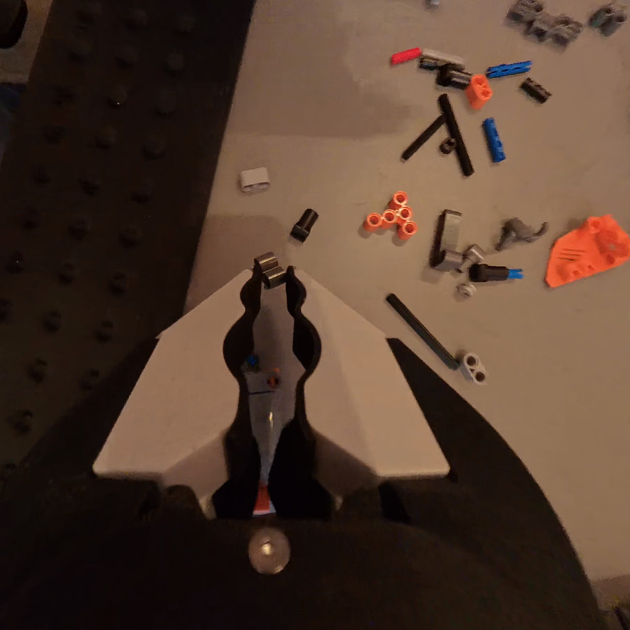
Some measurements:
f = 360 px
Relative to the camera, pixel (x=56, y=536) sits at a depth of 5.1 cm.
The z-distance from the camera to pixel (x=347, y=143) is 19.2 cm.
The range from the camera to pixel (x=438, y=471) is 6.8 cm.
